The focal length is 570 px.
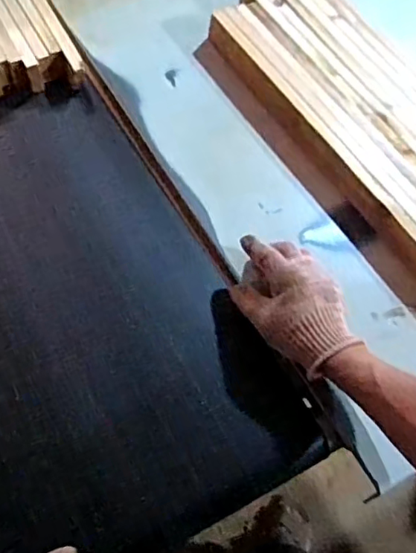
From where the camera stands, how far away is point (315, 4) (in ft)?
2.70

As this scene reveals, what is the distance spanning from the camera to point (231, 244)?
2.189 ft

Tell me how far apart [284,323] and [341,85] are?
352 millimetres

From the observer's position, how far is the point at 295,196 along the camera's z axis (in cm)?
71.5

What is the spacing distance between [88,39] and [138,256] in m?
0.33

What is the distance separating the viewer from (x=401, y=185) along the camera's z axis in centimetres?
68.7

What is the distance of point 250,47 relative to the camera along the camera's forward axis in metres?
0.77

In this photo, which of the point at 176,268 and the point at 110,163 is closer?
the point at 176,268

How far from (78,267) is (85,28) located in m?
0.36

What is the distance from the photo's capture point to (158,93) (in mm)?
772

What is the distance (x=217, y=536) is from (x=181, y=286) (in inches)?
37.45

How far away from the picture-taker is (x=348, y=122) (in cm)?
72.2

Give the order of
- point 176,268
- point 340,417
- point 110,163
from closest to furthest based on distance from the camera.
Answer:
point 340,417 < point 176,268 < point 110,163

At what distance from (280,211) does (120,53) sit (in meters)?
0.32

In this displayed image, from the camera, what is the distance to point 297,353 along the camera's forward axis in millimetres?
573

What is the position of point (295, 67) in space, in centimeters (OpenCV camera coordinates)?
(11.0, -26.3, 76.2)

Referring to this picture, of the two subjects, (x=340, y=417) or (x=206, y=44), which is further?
(x=206, y=44)

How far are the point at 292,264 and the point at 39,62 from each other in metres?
0.43

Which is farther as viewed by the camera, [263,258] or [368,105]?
[368,105]

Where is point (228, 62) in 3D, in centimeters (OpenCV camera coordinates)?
(2.5, -28.2, 79.6)

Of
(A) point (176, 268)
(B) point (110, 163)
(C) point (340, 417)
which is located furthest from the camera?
(B) point (110, 163)

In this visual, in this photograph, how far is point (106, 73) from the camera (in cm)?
77.6

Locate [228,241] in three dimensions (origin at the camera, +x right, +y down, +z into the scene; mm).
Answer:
(24, -40, 670)
